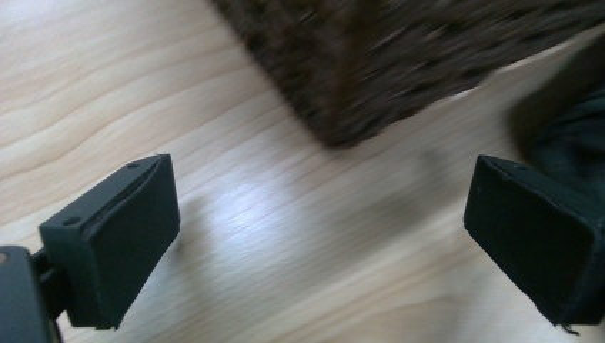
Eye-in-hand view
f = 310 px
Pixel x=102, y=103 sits 0.12 m from the camera.
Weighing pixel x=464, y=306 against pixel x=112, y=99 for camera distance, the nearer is pixel x=464, y=306.
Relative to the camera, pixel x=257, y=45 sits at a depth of 0.12 m.
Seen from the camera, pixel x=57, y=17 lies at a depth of 0.14 m.
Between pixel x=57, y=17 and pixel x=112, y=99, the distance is 0.05 m.
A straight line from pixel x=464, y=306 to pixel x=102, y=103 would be 0.15 m long.
